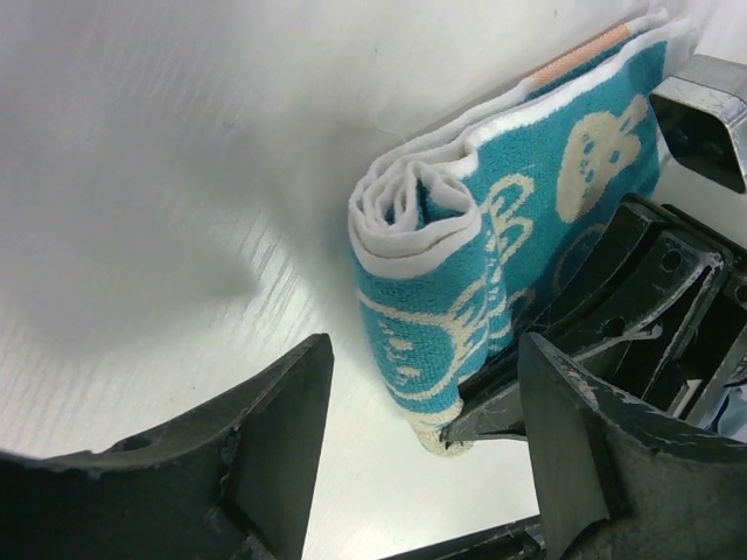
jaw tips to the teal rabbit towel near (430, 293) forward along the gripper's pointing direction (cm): 1.4
